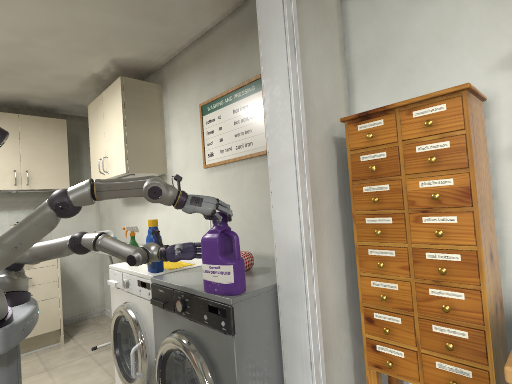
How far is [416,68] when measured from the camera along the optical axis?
1153 mm

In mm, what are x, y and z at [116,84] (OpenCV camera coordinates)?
(-1052, -811, 2372)

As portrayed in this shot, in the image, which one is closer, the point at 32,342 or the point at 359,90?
the point at 359,90

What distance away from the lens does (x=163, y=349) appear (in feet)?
4.265

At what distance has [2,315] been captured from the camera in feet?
3.408

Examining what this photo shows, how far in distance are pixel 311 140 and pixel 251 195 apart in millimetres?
738

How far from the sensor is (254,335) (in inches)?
43.29

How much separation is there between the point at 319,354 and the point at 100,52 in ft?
7.755

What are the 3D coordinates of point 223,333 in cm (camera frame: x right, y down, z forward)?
(-11.1, 48.5, 107.9)

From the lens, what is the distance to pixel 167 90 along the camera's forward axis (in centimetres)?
248.4

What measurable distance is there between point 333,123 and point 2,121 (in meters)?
3.128

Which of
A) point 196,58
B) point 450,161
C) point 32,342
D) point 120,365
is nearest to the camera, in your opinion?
point 450,161

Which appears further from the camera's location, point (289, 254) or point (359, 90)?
point (359, 90)

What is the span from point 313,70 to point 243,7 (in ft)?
3.036

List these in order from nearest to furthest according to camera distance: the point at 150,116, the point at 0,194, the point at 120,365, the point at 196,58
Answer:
1. the point at 120,365
2. the point at 196,58
3. the point at 150,116
4. the point at 0,194

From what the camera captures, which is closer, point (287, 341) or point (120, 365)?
point (287, 341)

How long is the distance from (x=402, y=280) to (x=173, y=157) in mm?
1900

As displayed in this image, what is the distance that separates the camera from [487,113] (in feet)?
3.292

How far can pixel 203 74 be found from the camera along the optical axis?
212.4 centimetres

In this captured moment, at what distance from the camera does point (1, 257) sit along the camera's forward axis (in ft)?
3.162

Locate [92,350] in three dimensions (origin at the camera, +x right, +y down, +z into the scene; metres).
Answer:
(-1.400, 1.357, 2.692)

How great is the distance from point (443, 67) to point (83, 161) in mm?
3674

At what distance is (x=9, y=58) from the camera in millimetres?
2245
